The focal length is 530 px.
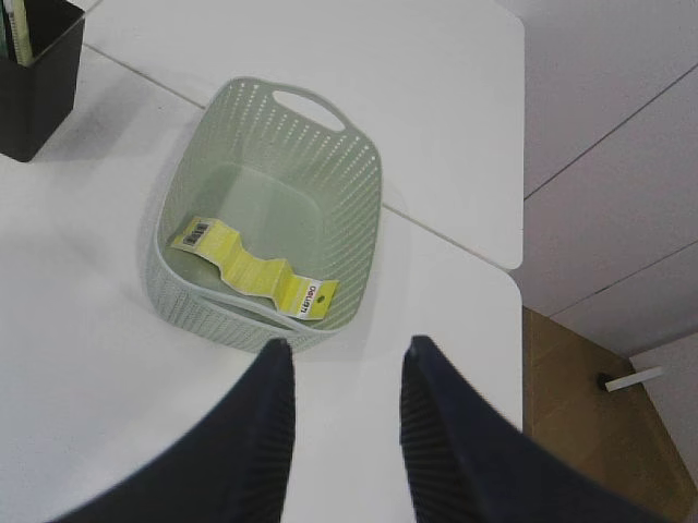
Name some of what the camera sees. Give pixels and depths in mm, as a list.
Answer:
- basket (328, 163): 499 mm
- waste paper (253, 269): 449 mm

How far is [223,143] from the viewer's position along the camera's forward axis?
0.48 m

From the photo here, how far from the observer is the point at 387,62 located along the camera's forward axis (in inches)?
27.92

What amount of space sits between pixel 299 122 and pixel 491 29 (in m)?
0.56

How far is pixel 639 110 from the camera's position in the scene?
41.81 inches

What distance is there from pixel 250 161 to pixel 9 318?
9.25 inches

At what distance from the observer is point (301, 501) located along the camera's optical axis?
37.6 centimetres

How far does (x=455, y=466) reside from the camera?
0.240 feet

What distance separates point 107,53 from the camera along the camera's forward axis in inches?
19.75

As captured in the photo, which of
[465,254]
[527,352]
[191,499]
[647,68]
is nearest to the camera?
[191,499]

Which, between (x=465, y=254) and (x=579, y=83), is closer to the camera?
(x=465, y=254)

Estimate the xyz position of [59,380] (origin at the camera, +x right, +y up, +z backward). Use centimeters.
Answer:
(-18.8, -9.0, -34.7)

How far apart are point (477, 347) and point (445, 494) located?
1.521 feet

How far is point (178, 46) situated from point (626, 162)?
3.234 ft

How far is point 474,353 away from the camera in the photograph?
0.52 m

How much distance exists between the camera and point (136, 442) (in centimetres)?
34.9

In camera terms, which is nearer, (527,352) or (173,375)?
(173,375)

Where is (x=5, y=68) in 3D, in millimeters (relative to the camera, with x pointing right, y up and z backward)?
(-218, 109, -339)
